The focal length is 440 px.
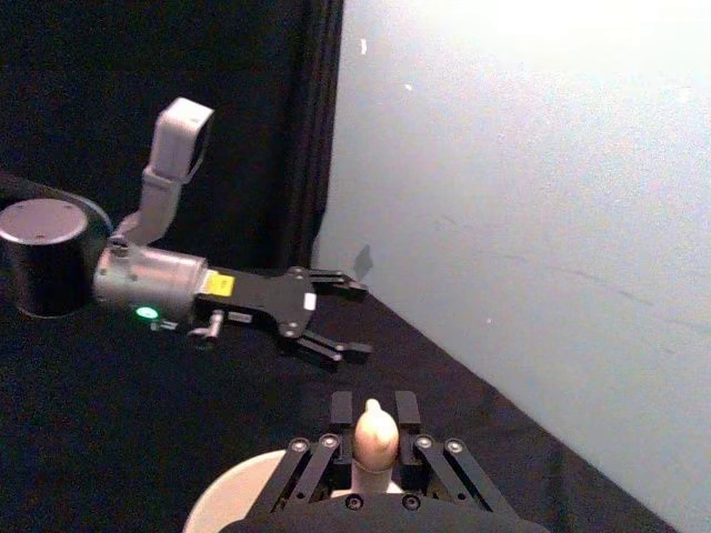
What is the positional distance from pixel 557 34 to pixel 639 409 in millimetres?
405

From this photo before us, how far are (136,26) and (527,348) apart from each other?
2.718 feet

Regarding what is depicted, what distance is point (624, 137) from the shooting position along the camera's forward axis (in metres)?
0.423

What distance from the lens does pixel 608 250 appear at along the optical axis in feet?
1.437

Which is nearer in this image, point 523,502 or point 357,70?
point 523,502

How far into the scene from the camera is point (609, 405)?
436 millimetres

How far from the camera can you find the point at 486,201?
22.96 inches

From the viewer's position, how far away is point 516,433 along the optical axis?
47.0 centimetres

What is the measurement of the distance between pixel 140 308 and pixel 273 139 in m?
0.701

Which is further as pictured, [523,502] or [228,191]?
[228,191]

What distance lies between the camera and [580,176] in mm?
464

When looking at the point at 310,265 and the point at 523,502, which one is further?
the point at 310,265

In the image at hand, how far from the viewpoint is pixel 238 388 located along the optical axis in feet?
1.546

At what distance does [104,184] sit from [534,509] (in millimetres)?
854

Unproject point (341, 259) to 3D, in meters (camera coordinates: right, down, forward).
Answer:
(-0.026, -0.017, 0.954)

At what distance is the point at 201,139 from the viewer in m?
0.284

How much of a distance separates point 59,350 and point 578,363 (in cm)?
56.8

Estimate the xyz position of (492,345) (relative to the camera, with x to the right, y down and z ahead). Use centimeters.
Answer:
(18.3, 10.4, 57.3)

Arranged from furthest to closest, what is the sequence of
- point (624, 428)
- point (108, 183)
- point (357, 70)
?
1. point (357, 70)
2. point (108, 183)
3. point (624, 428)

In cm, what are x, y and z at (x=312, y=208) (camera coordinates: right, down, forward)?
(-9.5, -13.6, 101.8)

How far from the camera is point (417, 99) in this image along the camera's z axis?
2.342 feet

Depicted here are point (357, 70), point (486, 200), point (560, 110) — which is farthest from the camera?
point (357, 70)

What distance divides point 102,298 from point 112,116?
1.955 ft
